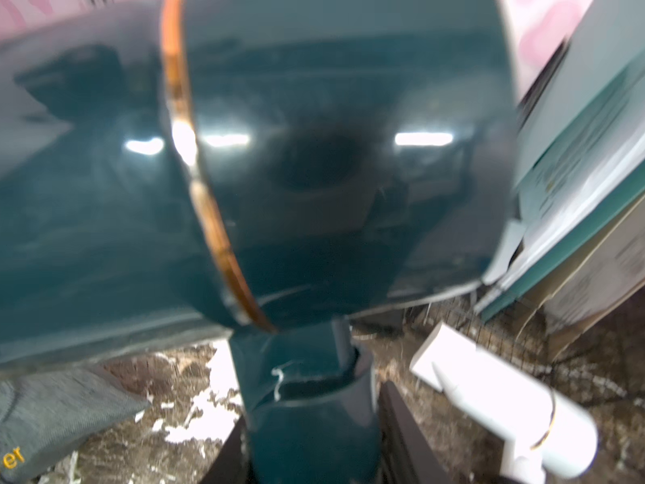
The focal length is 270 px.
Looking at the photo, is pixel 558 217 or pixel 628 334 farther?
pixel 628 334

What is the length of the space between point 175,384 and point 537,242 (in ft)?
1.288

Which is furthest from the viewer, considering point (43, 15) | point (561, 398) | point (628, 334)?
point (43, 15)

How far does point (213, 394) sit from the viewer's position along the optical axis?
28.0 centimetres

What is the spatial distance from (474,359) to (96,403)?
0.344m

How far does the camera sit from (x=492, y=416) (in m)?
0.269

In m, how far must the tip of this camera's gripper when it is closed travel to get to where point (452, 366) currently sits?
0.244

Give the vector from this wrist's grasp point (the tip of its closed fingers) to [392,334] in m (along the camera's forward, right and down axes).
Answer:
(0.244, 0.088, 0.056)

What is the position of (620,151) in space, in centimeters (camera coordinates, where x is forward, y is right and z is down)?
(19.8, 21.6, -6.1)

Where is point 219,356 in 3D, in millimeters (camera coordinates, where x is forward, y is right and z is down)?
(301, -115, 119)

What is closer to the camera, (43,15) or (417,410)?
(417,410)

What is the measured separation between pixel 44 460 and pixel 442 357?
353 millimetres

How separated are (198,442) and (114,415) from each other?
7.8cm

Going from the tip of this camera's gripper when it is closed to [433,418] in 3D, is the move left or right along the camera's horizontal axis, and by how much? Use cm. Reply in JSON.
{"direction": "right", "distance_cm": 12.3}

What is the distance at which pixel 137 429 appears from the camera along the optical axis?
9.98 inches

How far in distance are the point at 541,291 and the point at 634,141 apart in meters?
0.164

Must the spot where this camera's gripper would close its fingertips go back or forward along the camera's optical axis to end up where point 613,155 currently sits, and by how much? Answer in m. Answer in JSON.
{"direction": "forward", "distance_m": 0.106}

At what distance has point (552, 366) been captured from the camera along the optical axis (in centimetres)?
35.9

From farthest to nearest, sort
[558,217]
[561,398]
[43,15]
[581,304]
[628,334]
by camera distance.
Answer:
[43,15]
[628,334]
[581,304]
[561,398]
[558,217]

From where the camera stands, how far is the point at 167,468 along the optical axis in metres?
0.242

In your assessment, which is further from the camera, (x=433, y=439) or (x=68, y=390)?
(x=433, y=439)

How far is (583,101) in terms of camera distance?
0.668 feet

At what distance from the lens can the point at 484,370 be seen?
0.902ft

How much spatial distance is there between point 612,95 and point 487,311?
242mm

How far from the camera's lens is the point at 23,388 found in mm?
193

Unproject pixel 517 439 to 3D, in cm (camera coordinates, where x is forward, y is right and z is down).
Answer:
(26.4, 18.9, 17.9)

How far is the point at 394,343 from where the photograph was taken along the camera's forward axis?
1.123 feet
